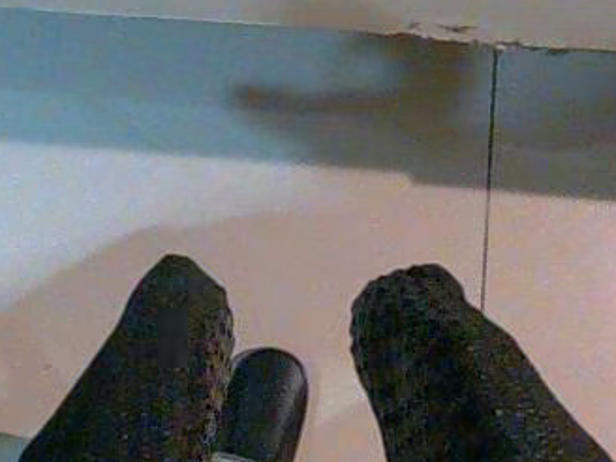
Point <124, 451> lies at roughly 0.063 metres from the camera.
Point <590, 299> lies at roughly 0.631 metres from the camera.
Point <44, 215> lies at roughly 0.627 metres from the camera.
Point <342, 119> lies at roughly 0.637 metres from the camera.
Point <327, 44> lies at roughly 0.635 metres from the camera.
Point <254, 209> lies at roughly 0.629 metres from the camera.
